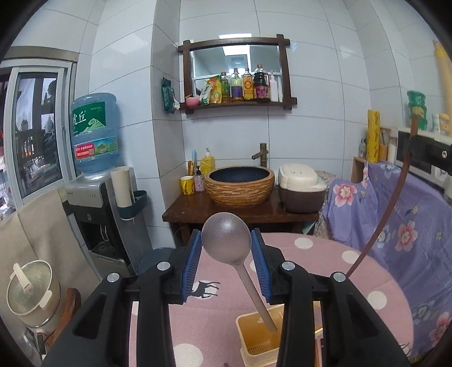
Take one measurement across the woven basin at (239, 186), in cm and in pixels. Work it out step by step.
True span ≈ 35.6 cm
Edge pixels: (205, 189), (273, 185)
Apparent span = √((273 - 205)² + (189 - 185)²) = 68 px
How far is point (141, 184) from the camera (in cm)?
87.7
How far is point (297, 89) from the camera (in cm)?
96.7
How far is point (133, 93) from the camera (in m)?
0.705
